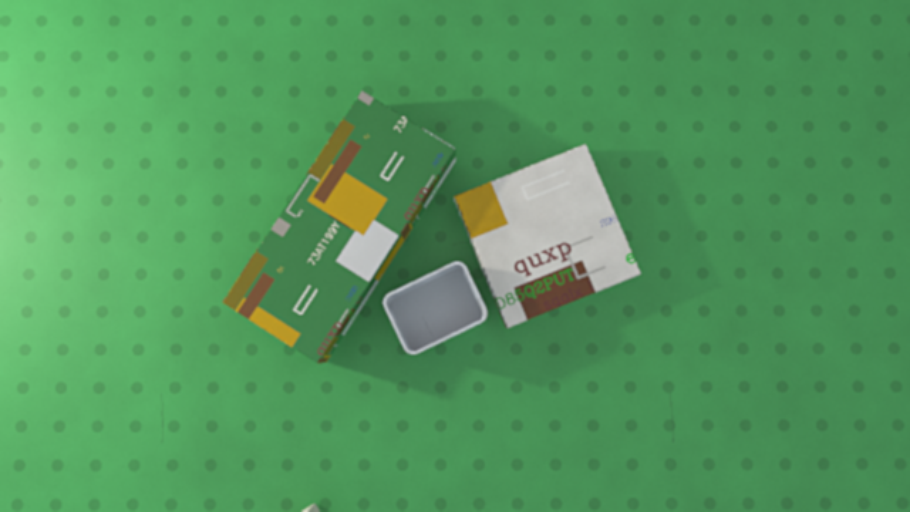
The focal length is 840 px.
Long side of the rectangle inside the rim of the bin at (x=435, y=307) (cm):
6.1 centimetres
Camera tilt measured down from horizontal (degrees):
84 deg
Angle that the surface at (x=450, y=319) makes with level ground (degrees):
0 deg
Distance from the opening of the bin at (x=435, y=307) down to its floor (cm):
3.7 centimetres
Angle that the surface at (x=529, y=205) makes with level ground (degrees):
0 deg
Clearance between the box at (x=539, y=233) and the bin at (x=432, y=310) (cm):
1.0 centimetres
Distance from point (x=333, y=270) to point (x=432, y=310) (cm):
8.4 centimetres
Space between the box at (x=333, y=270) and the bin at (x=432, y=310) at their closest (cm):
1.4 centimetres
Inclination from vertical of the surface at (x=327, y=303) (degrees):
90 deg
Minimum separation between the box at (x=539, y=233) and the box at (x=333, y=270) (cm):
1.6 centimetres
